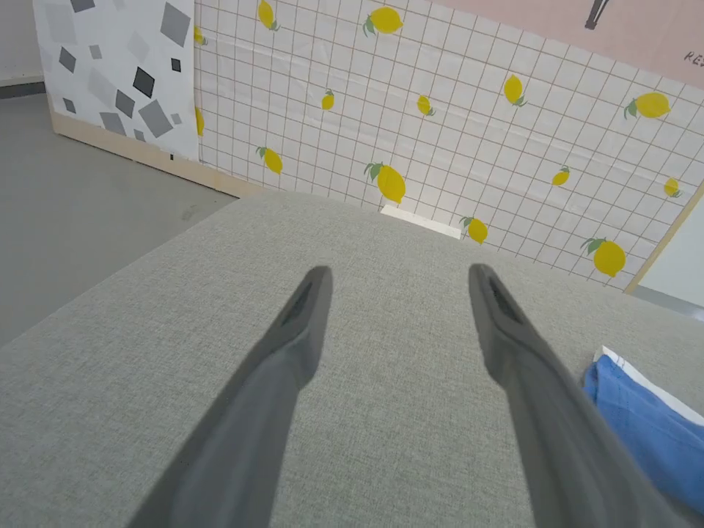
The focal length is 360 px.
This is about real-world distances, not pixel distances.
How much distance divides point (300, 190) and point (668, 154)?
0.885 meters

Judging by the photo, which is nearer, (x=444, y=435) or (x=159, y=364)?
(x=444, y=435)

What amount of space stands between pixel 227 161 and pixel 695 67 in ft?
3.682

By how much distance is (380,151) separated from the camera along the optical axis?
89.2 cm

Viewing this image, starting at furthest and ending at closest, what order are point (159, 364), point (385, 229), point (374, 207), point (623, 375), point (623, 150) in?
point (374, 207) → point (623, 150) → point (385, 229) → point (623, 375) → point (159, 364)

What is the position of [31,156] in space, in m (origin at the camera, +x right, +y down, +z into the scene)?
(-0.957, -0.321, 1.106)

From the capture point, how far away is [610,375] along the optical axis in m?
0.246

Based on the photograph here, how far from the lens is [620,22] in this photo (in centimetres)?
61.1

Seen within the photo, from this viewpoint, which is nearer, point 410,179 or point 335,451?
point 335,451

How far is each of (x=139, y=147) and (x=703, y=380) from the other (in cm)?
135.8

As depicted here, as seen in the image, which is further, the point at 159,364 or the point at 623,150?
the point at 623,150

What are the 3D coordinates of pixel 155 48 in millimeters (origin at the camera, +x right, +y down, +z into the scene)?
(-506, -556, 932)

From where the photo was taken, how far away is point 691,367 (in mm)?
297

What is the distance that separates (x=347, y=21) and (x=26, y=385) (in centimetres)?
83.2

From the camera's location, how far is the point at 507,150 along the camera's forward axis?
0.793m

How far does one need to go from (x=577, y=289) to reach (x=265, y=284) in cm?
33.3

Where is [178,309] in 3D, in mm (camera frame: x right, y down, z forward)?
(-126, 32, 274)

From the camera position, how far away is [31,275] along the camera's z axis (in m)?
0.755

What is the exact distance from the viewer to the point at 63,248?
82.9 centimetres

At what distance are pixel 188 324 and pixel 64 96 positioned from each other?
1.273 m

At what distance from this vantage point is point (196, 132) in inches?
40.61

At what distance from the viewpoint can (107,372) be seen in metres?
0.226

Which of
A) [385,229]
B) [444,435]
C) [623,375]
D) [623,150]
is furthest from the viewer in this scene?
[623,150]
